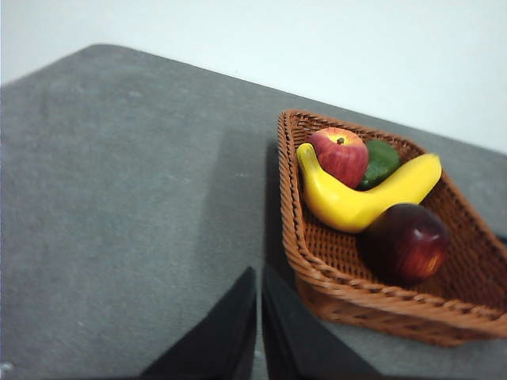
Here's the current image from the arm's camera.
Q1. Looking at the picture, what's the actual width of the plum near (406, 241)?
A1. About 6.9 cm.

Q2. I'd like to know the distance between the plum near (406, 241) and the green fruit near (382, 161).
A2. Looks like 13.9 cm.

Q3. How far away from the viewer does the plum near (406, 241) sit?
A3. The camera is 28.0 cm from the plum near (406, 241).

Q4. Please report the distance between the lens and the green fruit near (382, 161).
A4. I'd say 39.7 cm.

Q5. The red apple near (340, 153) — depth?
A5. The red apple near (340, 153) sits about 34.5 cm away.

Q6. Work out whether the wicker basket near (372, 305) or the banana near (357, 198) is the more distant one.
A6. That's the banana.

